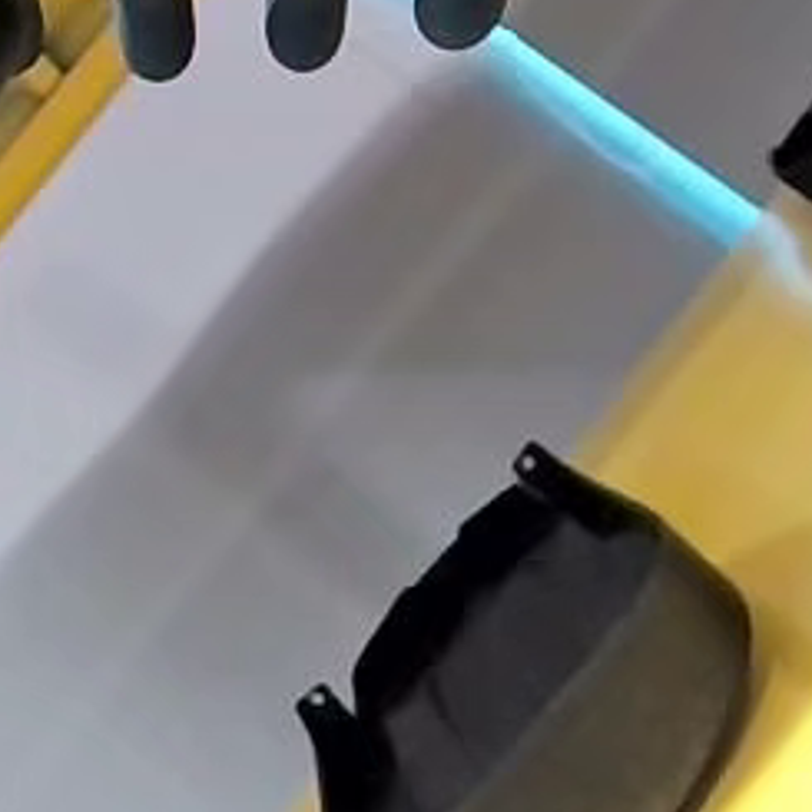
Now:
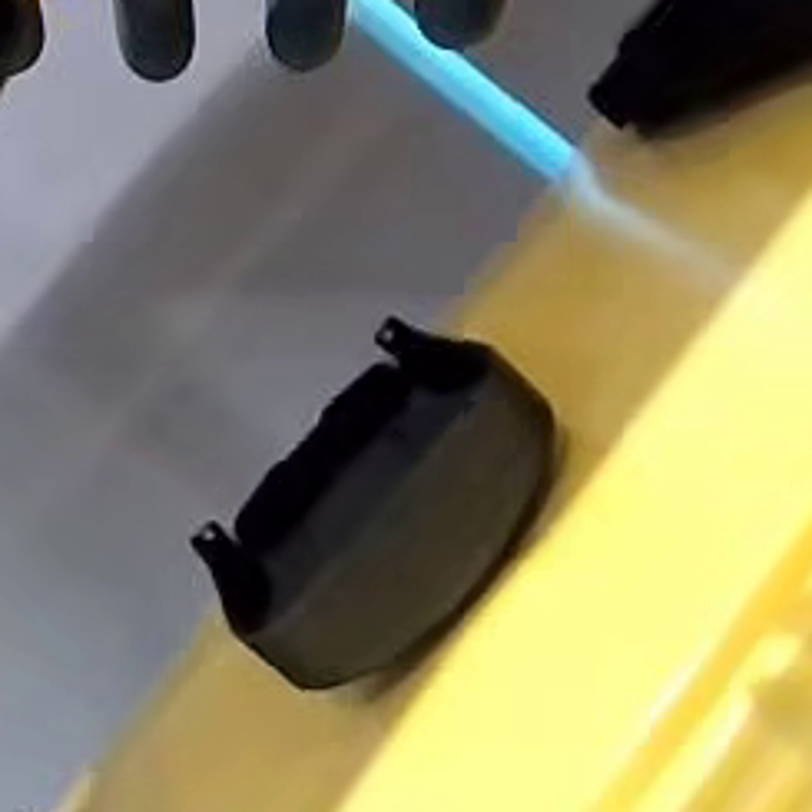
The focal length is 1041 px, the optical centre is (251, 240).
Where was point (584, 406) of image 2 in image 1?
[794, 588]
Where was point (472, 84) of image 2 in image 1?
[629, 139]
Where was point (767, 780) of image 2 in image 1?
out of view
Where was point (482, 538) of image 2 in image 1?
[658, 786]
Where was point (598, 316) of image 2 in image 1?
[801, 454]
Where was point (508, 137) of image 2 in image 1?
[673, 196]
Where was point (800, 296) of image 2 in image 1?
out of view
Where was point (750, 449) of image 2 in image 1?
out of view
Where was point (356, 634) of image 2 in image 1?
out of view
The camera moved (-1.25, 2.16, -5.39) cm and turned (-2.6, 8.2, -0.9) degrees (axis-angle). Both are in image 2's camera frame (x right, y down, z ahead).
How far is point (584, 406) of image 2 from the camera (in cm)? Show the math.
Match in image 1: (794, 588)
Lens distortion: small
Corrected for the turn = (794, 588) rotated by (2.6, -8.2, 0.9) degrees = (606, 524)
Parallax in y = 524 − 406 = 118 px
Pixels from centre = 524 − 240 = 284 px
Depth = (focal length × move down − pixels from centre × move ahead) / parallax = (1041 × 2.16 − 284 × (-5.39)) / 118 = (2248.56 − (-1530.76)) / 118 = 3779.32 / 118 = 32.0 cm
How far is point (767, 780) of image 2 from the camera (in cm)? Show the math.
Match in image 1: out of view, so can't triangulate
Depth by eye ≈ 17.1 cm
